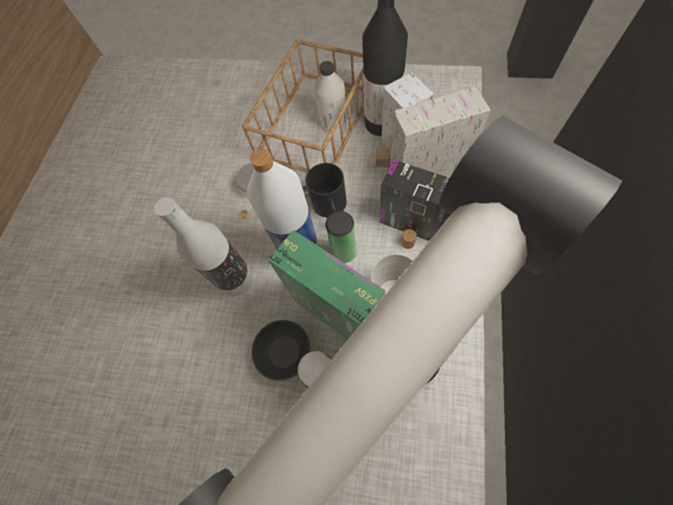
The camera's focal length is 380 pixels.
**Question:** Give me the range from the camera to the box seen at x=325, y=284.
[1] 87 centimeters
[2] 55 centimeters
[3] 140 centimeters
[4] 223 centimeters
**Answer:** [2]

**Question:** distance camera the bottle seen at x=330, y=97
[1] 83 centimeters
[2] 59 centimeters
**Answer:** [1]

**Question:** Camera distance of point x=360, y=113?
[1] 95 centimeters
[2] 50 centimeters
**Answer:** [1]

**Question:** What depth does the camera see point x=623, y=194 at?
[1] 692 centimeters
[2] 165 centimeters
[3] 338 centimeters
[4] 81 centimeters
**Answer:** [4]

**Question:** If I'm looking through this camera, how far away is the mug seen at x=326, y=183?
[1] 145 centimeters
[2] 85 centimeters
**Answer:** [2]

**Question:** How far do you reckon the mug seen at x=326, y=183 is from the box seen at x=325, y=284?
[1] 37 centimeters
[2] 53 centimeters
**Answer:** [1]

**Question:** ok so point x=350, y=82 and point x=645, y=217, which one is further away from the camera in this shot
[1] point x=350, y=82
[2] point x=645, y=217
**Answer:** [1]

